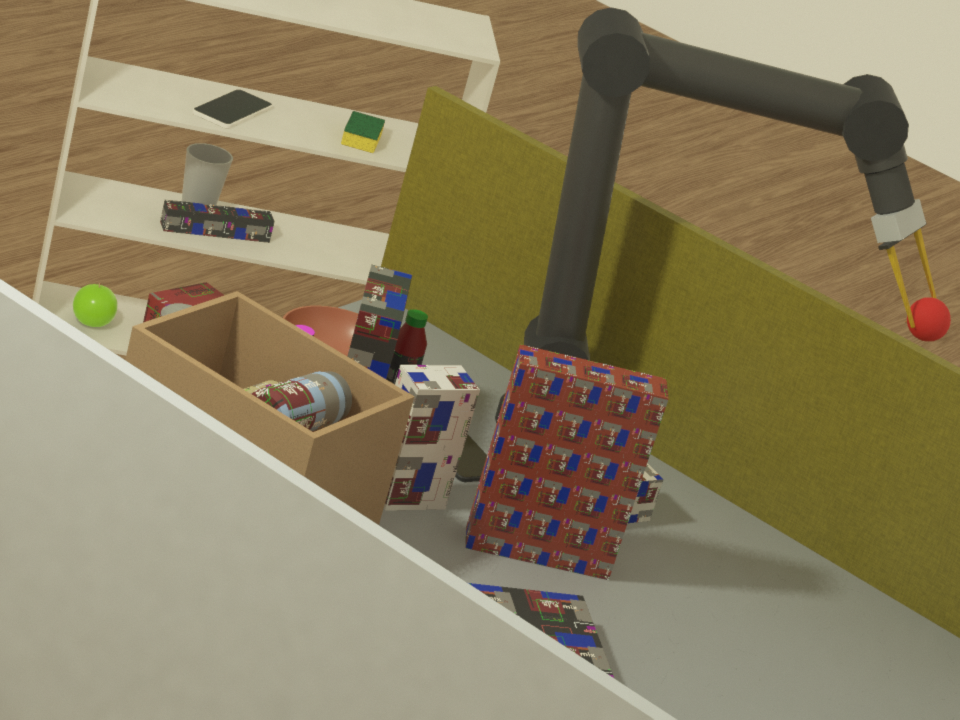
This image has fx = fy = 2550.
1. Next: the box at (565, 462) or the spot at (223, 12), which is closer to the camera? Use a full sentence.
When the box at (565, 462) and the spot at (223, 12) are compared by distance to the camera, the closer is the box at (565, 462).
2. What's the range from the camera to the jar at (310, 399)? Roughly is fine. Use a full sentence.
From where the picture was taken, the jar at (310, 399) is about 3.1 m away.
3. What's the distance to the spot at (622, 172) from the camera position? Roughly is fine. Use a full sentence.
The z-distance from the camera to the spot at (622, 172) is 7.0 m.
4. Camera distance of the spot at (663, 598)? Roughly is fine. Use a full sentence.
The scene depth at the spot at (663, 598) is 3.3 m.
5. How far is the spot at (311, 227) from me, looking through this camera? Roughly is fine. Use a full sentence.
The picture puts the spot at (311, 227) at a depth of 4.6 m.
